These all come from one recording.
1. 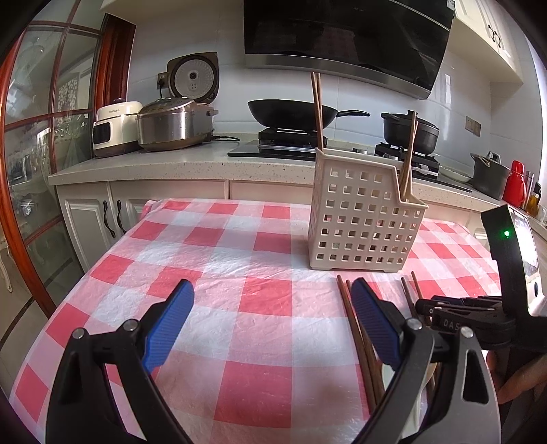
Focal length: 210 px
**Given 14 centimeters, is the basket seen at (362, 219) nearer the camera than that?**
No

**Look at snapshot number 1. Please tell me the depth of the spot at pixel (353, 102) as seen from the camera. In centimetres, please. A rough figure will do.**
~85 centimeters

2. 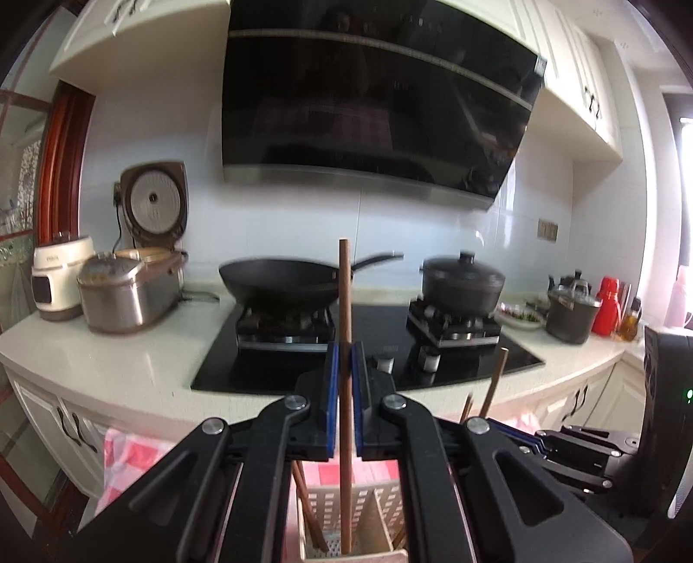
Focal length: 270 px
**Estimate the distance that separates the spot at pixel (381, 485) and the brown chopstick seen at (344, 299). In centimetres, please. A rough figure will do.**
~21 centimeters

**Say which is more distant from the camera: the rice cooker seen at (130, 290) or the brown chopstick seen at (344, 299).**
The rice cooker

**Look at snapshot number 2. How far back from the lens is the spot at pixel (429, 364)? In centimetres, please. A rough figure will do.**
~49 centimeters

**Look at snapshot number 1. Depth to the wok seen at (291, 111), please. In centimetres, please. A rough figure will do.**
~55 centimeters

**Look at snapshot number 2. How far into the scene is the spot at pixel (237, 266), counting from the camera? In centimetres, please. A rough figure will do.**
~62 centimeters

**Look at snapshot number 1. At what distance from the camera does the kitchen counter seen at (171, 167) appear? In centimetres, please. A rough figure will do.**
~43 centimeters

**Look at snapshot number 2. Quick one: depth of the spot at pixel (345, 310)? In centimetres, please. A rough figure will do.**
~13 centimeters

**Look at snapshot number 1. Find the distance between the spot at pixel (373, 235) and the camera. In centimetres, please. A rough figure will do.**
~24 centimeters

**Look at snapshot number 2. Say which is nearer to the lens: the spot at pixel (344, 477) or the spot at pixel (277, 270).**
The spot at pixel (344, 477)

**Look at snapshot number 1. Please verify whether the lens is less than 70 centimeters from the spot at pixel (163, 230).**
Yes

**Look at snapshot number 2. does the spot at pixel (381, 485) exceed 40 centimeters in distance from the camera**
No

